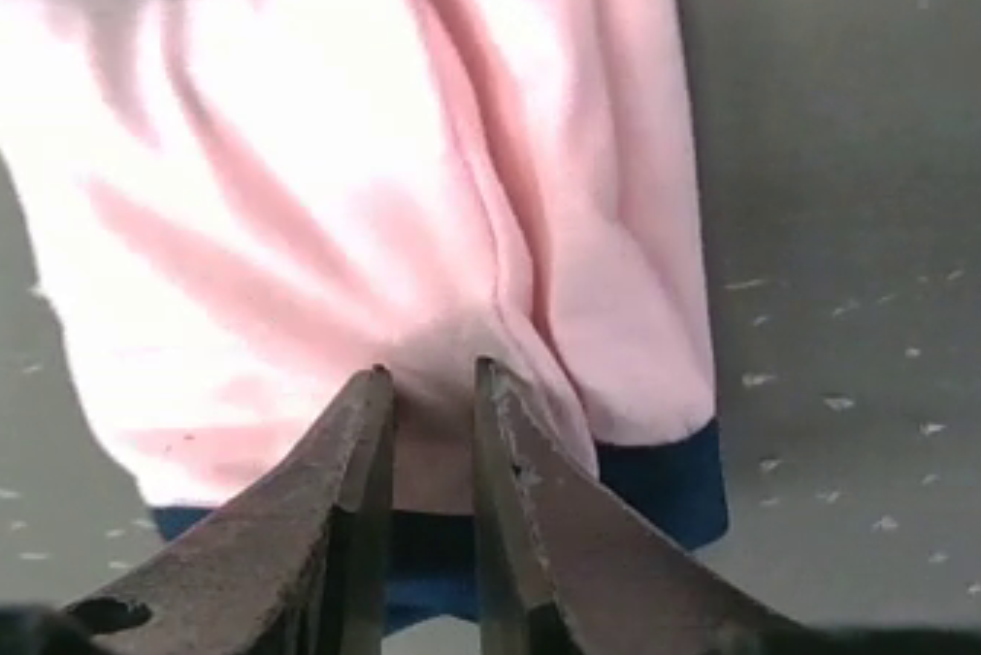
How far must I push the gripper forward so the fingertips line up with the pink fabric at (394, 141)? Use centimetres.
0.9
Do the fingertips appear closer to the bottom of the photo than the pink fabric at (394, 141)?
yes
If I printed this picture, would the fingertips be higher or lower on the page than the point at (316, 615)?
higher
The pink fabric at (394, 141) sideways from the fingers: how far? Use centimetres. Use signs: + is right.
-0.4
